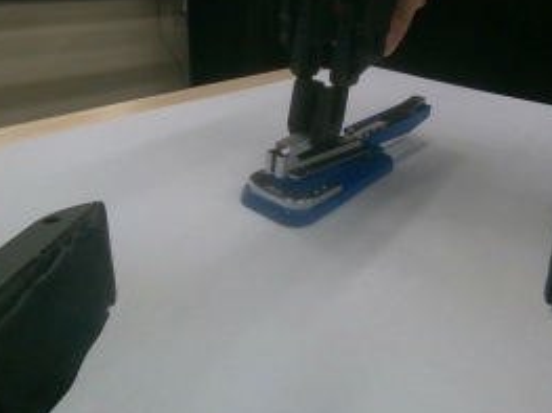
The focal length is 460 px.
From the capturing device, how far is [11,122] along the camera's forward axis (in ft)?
4.70

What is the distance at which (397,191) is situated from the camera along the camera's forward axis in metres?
0.34

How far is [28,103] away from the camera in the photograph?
4.750 ft

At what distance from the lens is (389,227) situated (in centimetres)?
29.4

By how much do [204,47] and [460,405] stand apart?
1581 millimetres

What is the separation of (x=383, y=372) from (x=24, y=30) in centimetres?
154.0

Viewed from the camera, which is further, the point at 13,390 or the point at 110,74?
the point at 110,74

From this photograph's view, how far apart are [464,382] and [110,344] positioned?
15.0 centimetres

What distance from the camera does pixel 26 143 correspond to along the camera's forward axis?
37.8cm

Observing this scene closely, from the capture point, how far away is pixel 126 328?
207 mm

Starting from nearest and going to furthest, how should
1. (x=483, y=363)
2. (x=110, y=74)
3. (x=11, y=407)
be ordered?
(x=11, y=407) → (x=483, y=363) → (x=110, y=74)

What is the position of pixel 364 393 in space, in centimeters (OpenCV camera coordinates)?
(3.5, 7.4, 18.3)

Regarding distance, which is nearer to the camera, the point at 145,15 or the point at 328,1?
the point at 328,1

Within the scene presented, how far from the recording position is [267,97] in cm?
53.1

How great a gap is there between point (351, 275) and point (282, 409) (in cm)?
9.2

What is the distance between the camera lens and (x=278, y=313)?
0.720 feet

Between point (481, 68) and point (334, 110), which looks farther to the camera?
point (481, 68)

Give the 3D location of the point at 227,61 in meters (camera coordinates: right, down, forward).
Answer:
(-0.164, -0.496, 1.533)

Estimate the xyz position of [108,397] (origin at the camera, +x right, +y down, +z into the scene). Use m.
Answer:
(-0.064, 0.072, 0.175)

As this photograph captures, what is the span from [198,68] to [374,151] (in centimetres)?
141.2

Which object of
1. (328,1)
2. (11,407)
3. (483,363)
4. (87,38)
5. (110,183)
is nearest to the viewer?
(11,407)

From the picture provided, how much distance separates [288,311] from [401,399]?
64mm

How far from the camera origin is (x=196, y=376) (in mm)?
185
